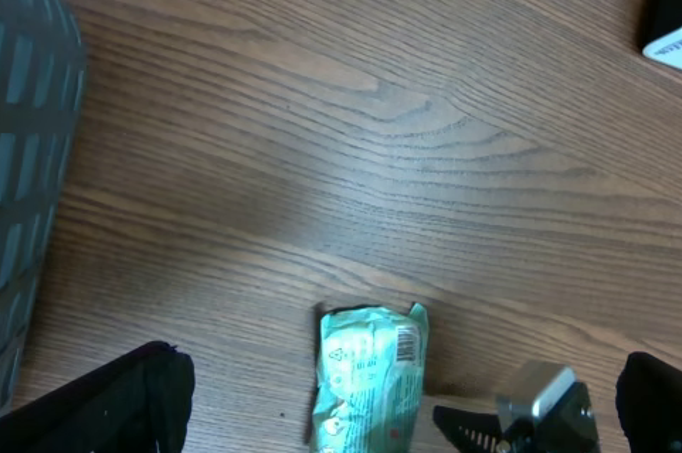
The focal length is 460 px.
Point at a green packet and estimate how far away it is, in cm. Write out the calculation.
Location: (375, 339)
Opposite edges: (318, 378), (422, 387)
Size in the image = √((422 - 318)² + (387 - 378)²) = 104 px
Physical size ≈ 7.1 cm
Distance = focal length · physical size / size in the image = 460 · 7.1 / 104 = 31.4 cm
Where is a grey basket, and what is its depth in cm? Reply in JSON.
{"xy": [16, 53], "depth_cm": 15.5}
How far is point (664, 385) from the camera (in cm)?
8.1
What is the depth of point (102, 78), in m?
0.263
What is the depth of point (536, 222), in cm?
35.4
